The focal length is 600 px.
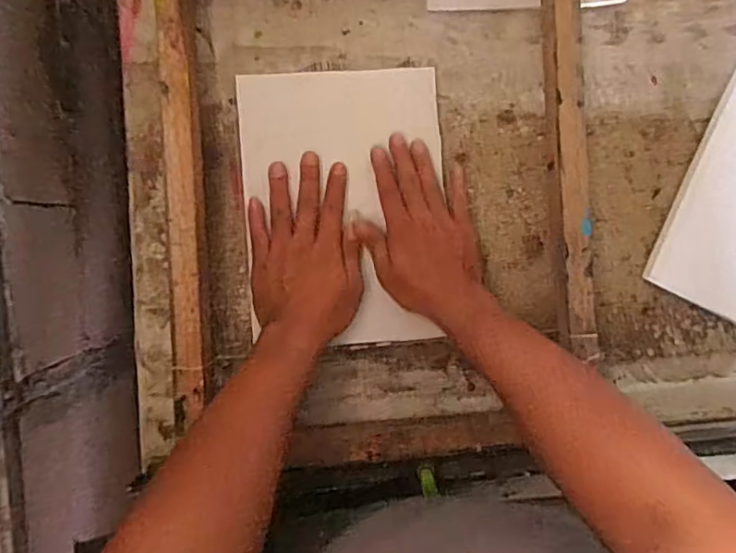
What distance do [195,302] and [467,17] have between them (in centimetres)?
38.6

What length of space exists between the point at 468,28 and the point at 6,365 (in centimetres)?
68.9

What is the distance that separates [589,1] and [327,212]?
341 millimetres

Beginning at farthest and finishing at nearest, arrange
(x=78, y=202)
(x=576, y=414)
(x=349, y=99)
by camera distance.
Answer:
(x=78, y=202) → (x=349, y=99) → (x=576, y=414)

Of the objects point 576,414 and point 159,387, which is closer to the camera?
point 576,414

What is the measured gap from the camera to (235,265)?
0.605 metres

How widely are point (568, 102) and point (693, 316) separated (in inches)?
10.67

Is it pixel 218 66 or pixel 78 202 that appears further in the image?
pixel 78 202

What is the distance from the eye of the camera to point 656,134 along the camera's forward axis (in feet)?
1.970

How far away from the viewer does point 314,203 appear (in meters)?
0.585

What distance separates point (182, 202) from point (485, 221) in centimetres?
29.5

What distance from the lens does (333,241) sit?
581 mm

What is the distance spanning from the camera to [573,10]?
0.541 meters

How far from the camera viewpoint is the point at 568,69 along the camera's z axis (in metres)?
0.551

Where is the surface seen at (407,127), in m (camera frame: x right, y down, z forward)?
(0.040, -0.148, 0.578)

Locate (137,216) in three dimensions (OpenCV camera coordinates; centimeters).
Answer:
(-22.1, -5.9, 59.4)

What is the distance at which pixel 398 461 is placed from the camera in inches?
22.61

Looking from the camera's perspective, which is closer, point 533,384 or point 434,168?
point 533,384

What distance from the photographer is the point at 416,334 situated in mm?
598

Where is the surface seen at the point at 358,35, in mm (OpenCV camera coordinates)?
(-9, -244, 587)

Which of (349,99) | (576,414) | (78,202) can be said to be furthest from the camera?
(78,202)

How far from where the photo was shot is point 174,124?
1.790ft

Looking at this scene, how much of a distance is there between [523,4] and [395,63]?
146 mm
